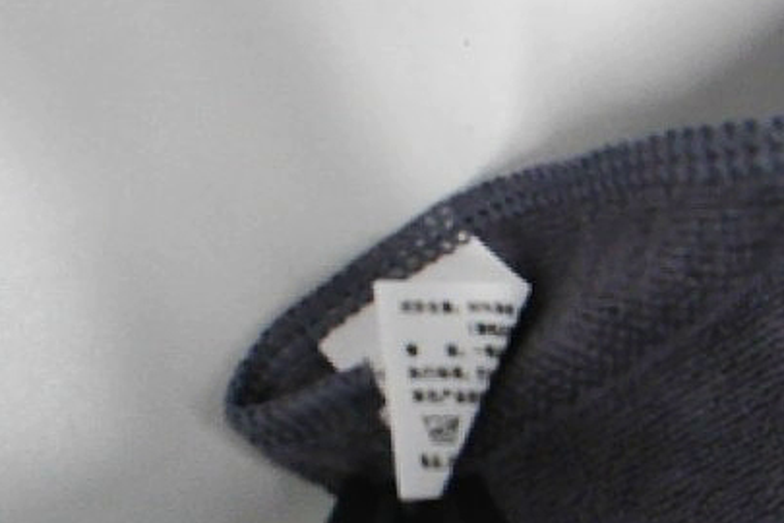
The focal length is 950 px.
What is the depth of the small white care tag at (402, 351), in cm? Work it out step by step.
Real size ≈ 2.0 cm
Endpoints: (340, 324), (487, 389)
Apparent size = √((487 - 340)² + (389 - 324)²) = 161 px
Distance = focal length × real size / apparent size = 950 × 2.0 / 161 = 11.8 cm
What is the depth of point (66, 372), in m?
0.114
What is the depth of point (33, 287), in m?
0.113
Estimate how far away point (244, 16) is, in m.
0.117
